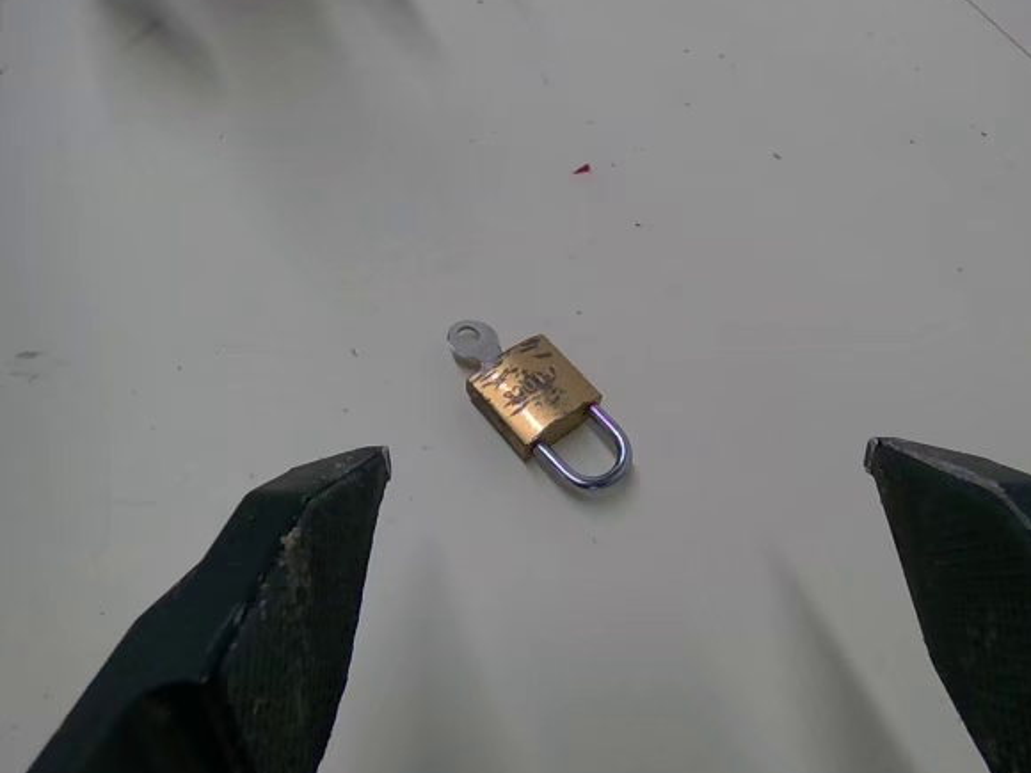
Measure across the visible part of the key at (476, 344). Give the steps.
Real size ~ 1.3 cm
Opposite edges: (450, 344), (500, 344)
Apparent size = 500 - 450 = 50 px
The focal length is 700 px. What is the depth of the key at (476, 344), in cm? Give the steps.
Depth = focal length * real size / apparent size = 700 * 1.3 / 50 = 18.2 cm
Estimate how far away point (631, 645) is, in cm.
14.5
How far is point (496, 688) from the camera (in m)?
0.132
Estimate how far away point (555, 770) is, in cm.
12.7
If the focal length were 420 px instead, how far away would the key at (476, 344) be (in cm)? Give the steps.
Depth = focal length * real size / apparent size = 420 * 1.3 / 50 = 10.9 cm
